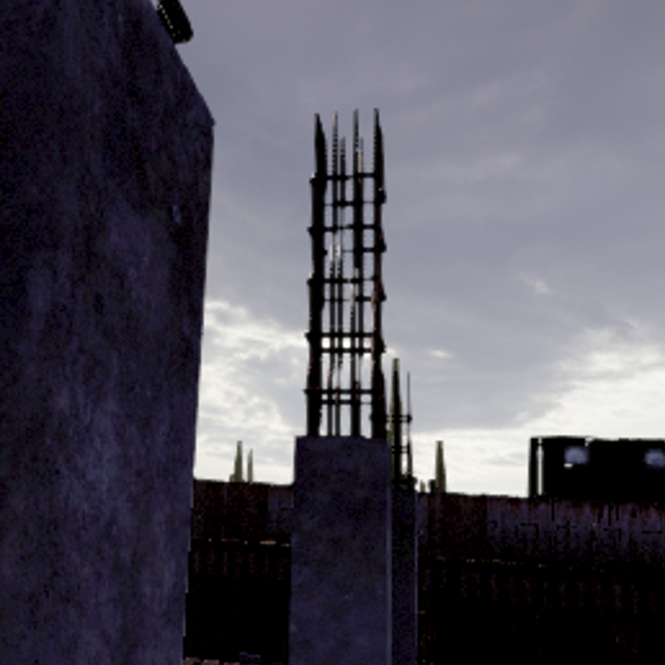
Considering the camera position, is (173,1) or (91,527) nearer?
(91,527)

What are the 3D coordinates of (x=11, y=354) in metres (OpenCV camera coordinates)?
(-0.31, 0.02, 0.76)

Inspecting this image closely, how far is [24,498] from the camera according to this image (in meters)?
0.76

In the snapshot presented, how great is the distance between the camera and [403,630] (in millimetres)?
10149

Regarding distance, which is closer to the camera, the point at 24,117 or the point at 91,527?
the point at 24,117

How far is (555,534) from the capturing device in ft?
103

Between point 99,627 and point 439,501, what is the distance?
105 feet

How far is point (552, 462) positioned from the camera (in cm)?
3690

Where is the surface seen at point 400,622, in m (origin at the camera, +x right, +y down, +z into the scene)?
(0.70, 3.39, 10.17)

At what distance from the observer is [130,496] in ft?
3.41

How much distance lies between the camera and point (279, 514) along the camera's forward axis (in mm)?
32596

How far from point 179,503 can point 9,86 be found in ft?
2.22

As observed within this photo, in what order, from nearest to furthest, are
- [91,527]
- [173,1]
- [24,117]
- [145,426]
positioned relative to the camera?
[24,117]
[91,527]
[145,426]
[173,1]

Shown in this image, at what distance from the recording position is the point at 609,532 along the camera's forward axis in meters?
31.3

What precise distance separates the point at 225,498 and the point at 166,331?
107 feet

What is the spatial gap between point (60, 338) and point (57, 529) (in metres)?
0.20

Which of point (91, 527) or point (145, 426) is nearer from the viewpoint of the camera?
point (91, 527)

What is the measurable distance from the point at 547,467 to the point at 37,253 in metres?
37.5

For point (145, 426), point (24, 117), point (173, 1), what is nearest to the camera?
point (24, 117)

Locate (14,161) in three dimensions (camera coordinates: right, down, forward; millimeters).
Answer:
(-333, -181, 813)

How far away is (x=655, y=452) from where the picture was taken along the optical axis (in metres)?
36.6

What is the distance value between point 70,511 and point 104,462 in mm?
102

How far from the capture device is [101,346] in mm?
950
